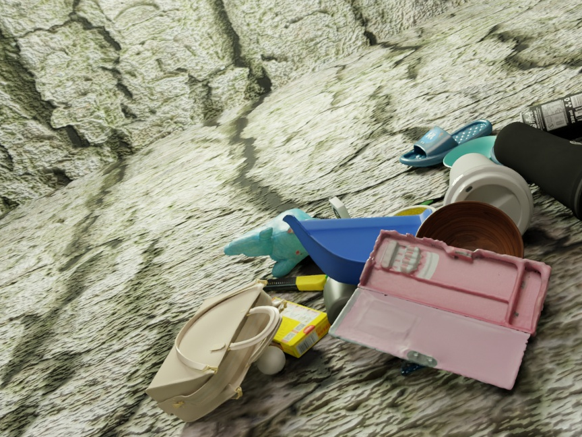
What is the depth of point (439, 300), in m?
0.73
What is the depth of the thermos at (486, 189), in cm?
98.1
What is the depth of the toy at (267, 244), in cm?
112.9
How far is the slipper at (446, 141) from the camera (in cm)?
131.7
